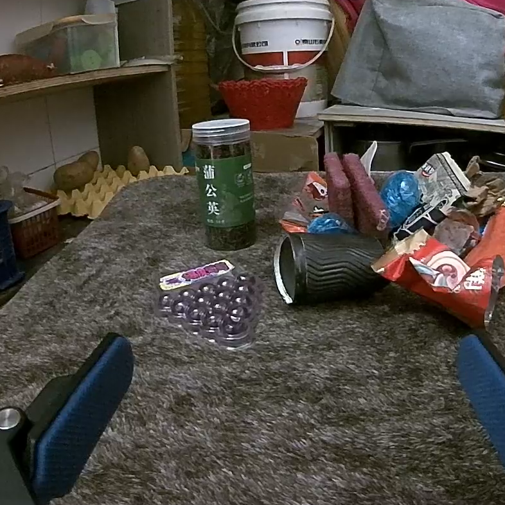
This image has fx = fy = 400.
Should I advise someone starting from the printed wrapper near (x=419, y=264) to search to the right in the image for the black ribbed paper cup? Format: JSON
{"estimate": "no"}
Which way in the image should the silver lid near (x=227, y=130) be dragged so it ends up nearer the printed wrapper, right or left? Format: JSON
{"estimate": "right"}
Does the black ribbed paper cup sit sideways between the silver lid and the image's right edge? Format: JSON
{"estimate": "yes"}
